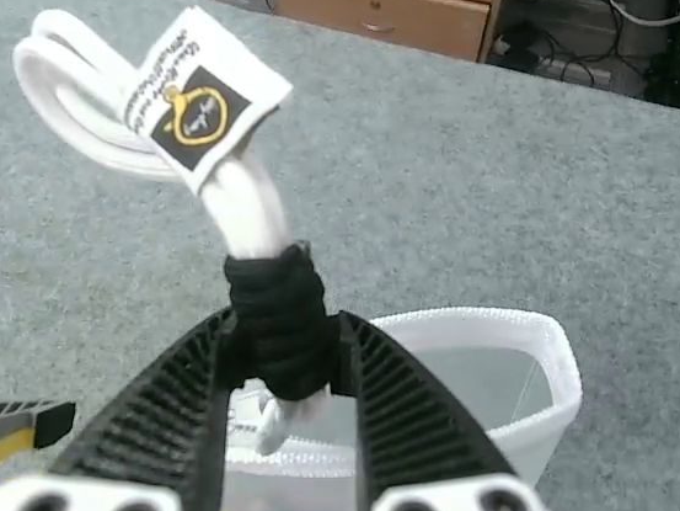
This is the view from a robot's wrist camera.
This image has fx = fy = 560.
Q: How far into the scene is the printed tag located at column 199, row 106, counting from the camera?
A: Looks like 0.113 m.
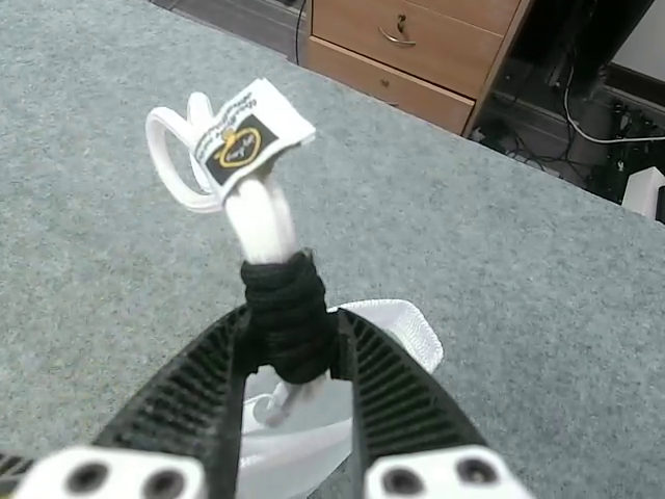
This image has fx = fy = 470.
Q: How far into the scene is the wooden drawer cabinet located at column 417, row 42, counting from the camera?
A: Looks like 1.104 m.
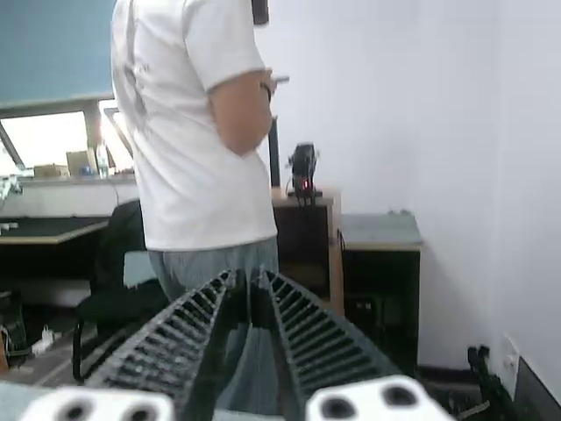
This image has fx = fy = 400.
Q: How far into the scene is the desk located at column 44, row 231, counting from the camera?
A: Looks like 1.821 m.
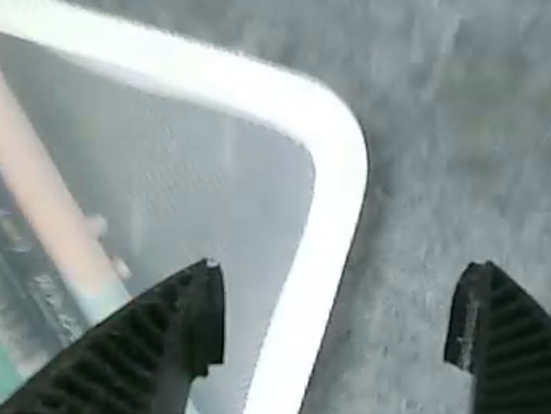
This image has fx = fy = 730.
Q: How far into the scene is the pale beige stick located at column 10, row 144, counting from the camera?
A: Looks like 0.174 m.
